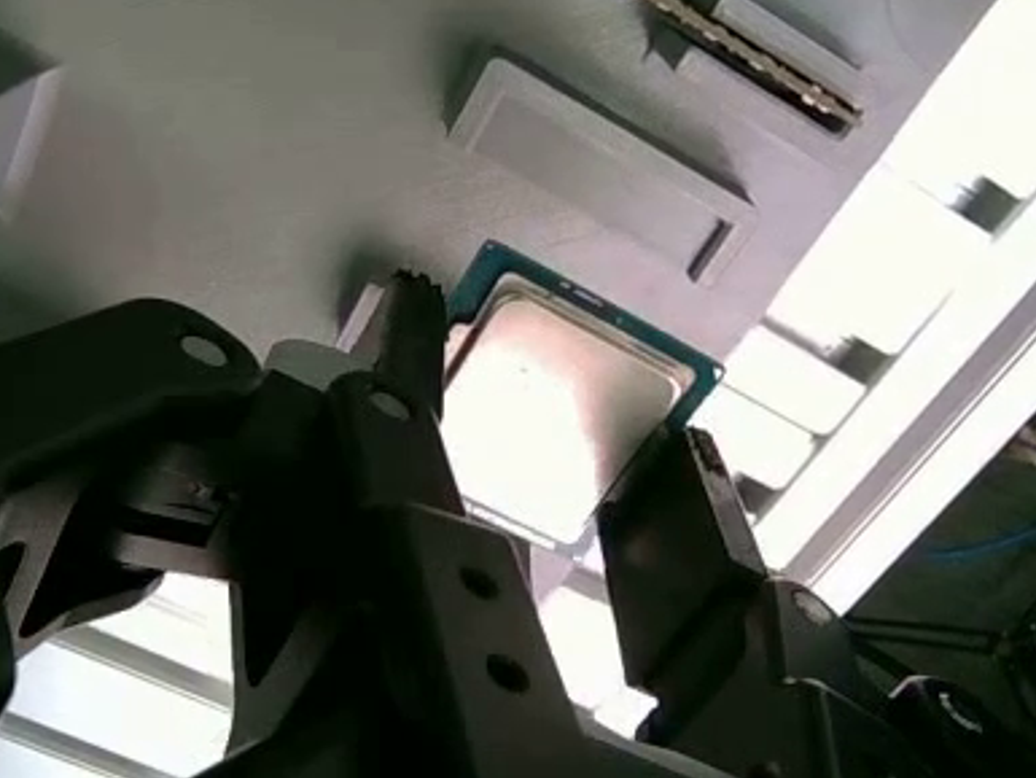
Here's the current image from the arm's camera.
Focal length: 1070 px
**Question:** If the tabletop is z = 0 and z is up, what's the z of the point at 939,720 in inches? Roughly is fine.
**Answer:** 5

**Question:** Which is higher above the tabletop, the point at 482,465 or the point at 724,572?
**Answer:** point at 724,572

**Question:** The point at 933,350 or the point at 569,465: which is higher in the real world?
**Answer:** point at 569,465

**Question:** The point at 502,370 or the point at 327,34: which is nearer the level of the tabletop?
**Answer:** point at 327,34

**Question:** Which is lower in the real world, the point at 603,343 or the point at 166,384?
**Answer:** point at 603,343

